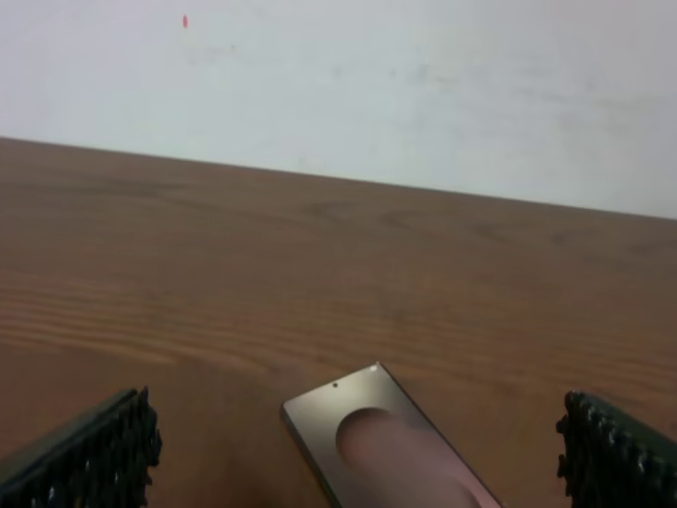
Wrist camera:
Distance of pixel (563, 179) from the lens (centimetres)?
It's about 60.4 cm away.
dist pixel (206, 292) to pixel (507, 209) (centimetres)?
I get 39.0 cm.
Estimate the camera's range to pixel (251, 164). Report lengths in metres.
The camera is 0.616 m from pixel (251, 164).
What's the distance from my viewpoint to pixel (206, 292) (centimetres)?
Estimated at 38.6 cm.
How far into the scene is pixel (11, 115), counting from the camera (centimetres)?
Its depth is about 60.4 cm.
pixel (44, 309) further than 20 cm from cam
Yes
